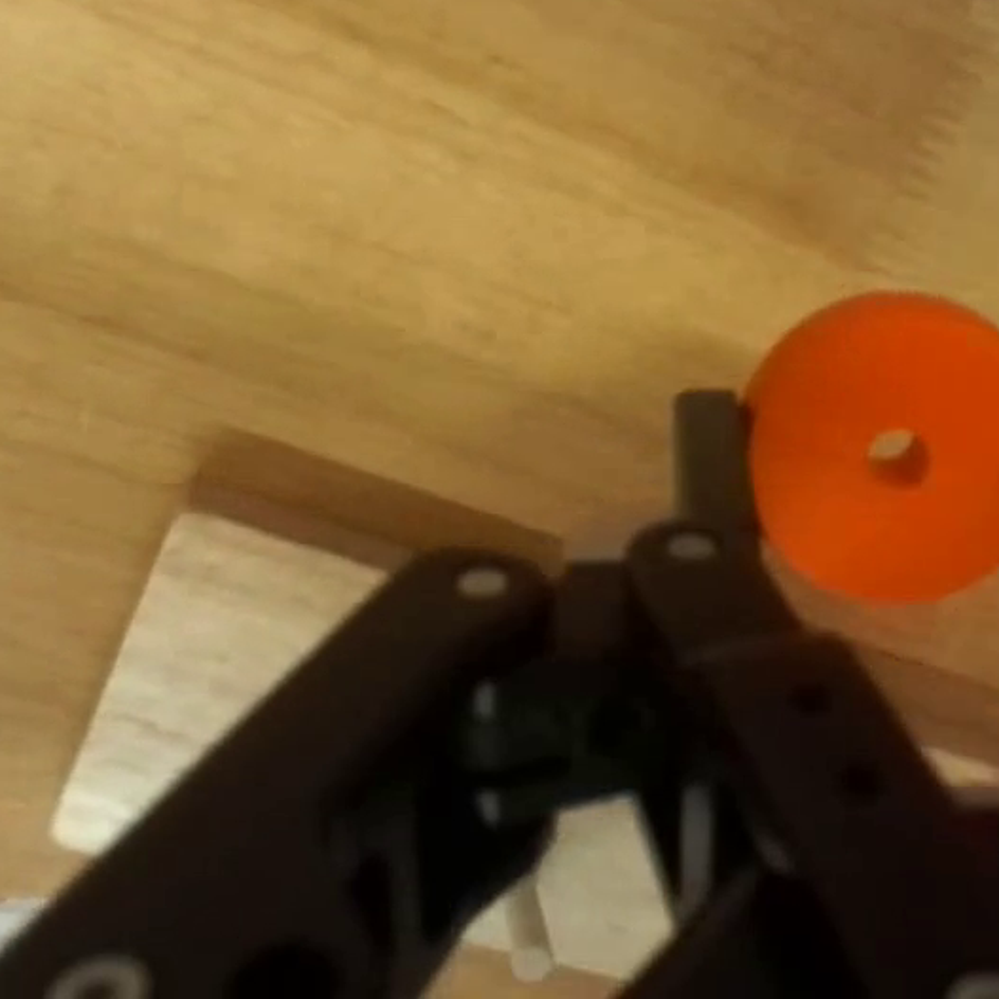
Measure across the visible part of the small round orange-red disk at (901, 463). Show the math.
Physical span ≈ 3.6 cm
Edges: (892, 292), (910, 602)
Apparent span = √((910 − 892)² + (602 − 292)²) = 311 px
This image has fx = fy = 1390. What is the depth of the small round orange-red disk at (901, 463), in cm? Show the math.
Distance = focal length × physical span ÷ apparent span = 1390 × 3.6 ÷ 311 = 16.1 cm
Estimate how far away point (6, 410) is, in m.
0.187
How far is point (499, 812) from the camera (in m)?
0.118
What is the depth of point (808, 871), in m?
0.079
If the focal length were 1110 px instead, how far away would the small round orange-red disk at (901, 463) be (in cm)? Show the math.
Distance = focal length × physical span ÷ apparent span = 1110 × 3.6 ÷ 311 = 12.8 cm
